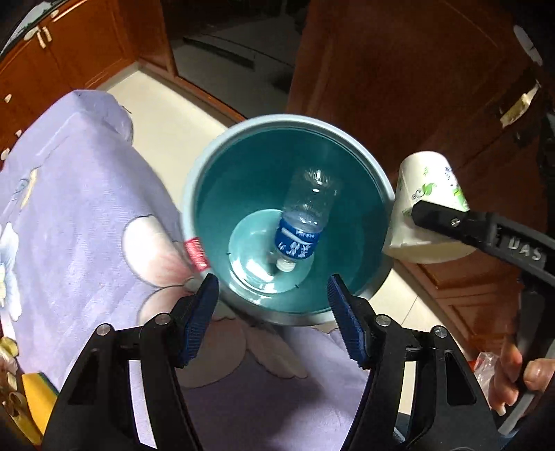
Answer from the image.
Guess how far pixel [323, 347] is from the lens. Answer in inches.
about 8.3 inches
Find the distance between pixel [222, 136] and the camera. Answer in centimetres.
about 21.4 centimetres
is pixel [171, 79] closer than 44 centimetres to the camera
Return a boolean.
false
